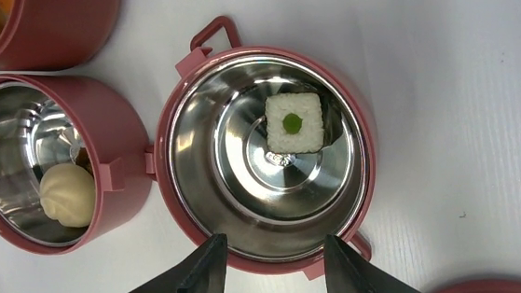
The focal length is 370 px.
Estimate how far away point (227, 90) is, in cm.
25.9
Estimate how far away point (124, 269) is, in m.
0.37
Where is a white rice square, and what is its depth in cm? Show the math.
Position in the image: (303, 104)
Endpoints: (293, 94), (296, 152)
Size in the image = √((296 − 293)² + (152 − 94)²) = 58 px
True size ≈ 3.9 cm
Depth = focal length × true size / size in the image = 370 × 3.9 / 58 = 24.9 cm
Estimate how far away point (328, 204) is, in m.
0.28
